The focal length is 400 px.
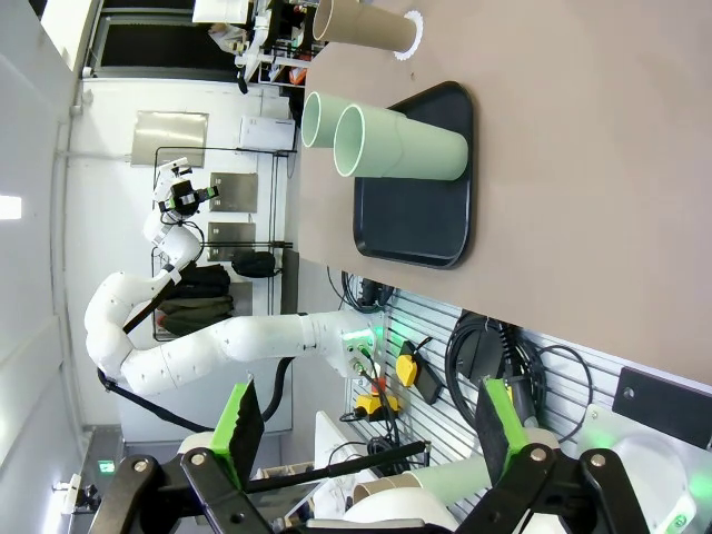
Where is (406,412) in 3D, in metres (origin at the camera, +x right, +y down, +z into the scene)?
(0.117, 0.320, 0.905)

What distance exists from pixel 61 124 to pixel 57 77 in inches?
19.94

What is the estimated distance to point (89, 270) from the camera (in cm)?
346.4

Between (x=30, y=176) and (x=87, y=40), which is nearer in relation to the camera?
(x=30, y=176)

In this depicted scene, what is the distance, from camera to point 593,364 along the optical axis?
47.3 centimetres

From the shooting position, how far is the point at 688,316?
0.246 m

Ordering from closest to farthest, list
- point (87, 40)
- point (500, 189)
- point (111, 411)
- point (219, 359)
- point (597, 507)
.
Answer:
point (597, 507), point (500, 189), point (219, 359), point (87, 40), point (111, 411)

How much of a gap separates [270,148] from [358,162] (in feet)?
12.779

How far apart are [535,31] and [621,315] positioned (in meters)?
0.324

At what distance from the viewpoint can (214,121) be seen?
12.643 ft

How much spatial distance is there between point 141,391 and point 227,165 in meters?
3.531

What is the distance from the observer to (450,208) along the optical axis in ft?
1.760

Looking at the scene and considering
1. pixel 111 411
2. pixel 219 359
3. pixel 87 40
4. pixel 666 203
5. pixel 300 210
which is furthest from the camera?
pixel 111 411

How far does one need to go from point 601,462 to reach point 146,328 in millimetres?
4487

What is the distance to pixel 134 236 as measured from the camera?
3640 mm

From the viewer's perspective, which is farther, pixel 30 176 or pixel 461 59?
pixel 30 176

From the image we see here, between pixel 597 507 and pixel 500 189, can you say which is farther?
pixel 500 189

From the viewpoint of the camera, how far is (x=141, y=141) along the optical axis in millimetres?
3534

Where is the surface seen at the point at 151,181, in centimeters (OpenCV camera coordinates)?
(-210.1, -97.0, 365.0)

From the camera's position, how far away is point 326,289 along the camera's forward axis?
11.248ft

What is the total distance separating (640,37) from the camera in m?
0.253

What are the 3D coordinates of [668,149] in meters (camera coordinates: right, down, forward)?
(0.264, -0.108, 0.255)

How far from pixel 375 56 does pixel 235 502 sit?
0.805 meters
